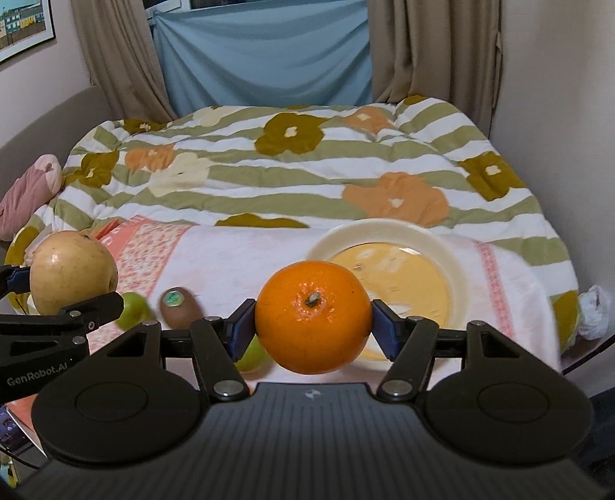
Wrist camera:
> the orange, width
Report lengths in mm. Just the number.
52
> How far back from the lens is the green fruit at 137,311? Report lengths in mm. Just the number.
286
